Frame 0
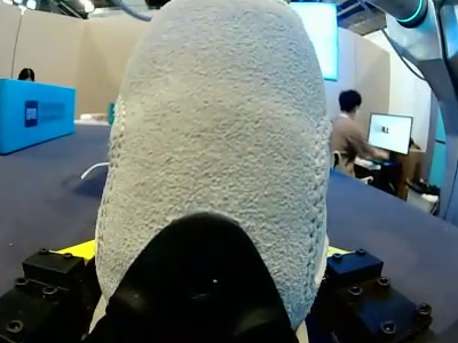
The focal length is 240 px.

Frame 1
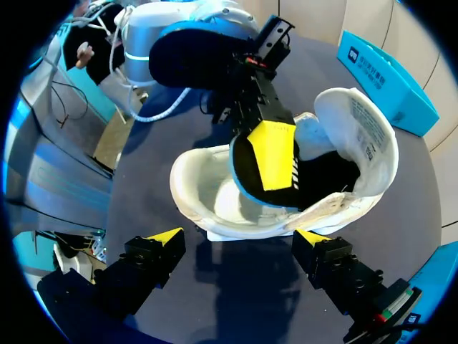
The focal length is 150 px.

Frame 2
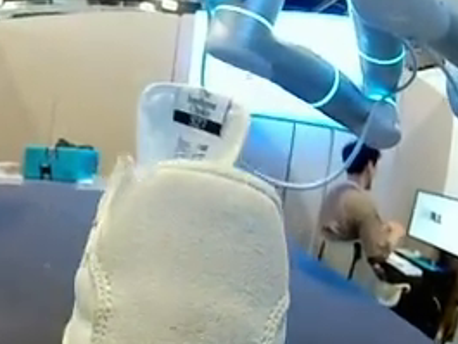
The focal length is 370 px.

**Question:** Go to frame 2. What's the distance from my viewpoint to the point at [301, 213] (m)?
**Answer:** Approximately 2.19 m.

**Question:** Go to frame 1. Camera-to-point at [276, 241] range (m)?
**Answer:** 0.18 m from the camera.

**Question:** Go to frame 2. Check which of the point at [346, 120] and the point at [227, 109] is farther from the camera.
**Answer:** That's the point at [346, 120].

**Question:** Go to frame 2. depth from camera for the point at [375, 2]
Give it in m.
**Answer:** The camera is 0.42 m from the point at [375, 2].

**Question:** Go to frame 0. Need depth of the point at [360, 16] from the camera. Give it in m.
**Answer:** It's about 3.04 m away.

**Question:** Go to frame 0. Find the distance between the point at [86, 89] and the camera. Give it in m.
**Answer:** Close to 2.17 m.

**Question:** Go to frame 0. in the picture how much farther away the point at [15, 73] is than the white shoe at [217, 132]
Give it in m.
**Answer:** The gap is 1.47 m.

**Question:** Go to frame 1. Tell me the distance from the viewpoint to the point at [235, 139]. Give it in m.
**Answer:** 0.09 m, roughly.

